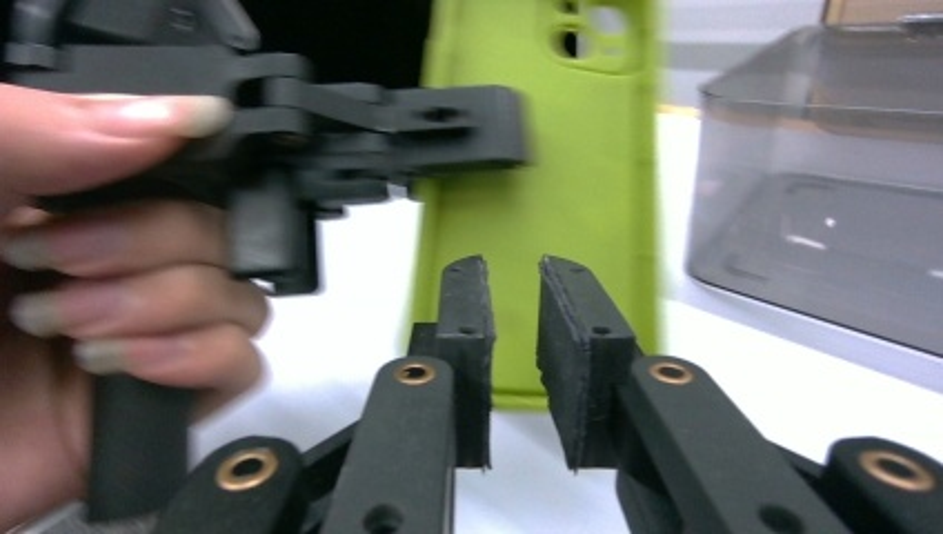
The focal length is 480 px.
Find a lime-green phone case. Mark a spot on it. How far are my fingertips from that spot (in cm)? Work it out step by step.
Where the fingertips would meet: at (508, 303), depth: about 11.2 cm
Lime-green phone case: at (548, 216), depth: about 15.2 cm
Ahead = object depth - fingertip depth = 15.2 - 11.2 = 4.0 cm
Right of the fingertips: about 1.6 cm
Down from the fingertips: about -2.4 cm
Total distance = sqrt(ahead^2 + right^2 + down^2) = sqrt(4.0^2 + 1.6^2 + (-2.4)^2) = 4.9 cm
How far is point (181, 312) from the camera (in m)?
0.12
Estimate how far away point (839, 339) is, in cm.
21.3
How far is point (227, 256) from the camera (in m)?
0.12
